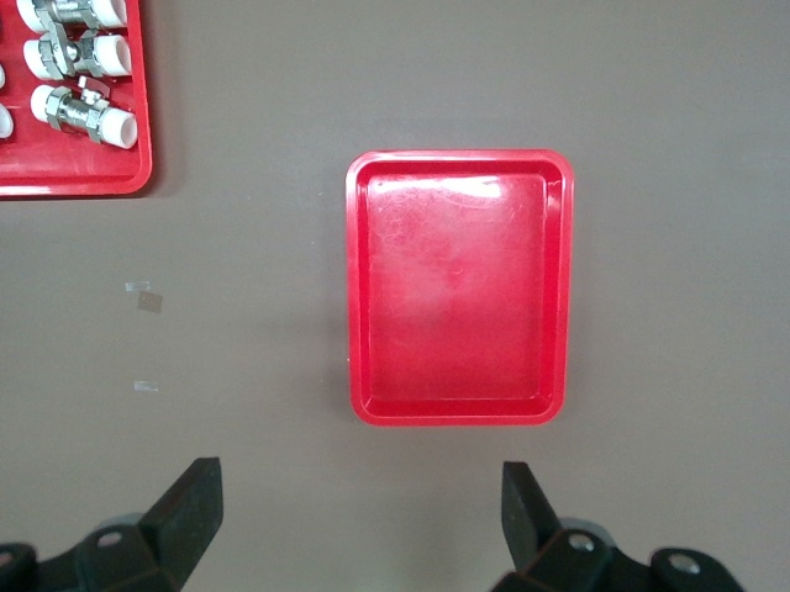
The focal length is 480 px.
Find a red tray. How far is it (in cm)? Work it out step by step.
Position in the image: (459, 234)
Endpoints: (460, 151), (460, 424)
Size in pixels = 424 - 151 = 273 px
True size ≈ 33.0 cm
Depth = focal length · true size / size in pixels = 480 · 33.0 / 273 = 58.0 cm
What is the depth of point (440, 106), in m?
0.568
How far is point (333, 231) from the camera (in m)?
0.591
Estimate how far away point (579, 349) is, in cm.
60.9
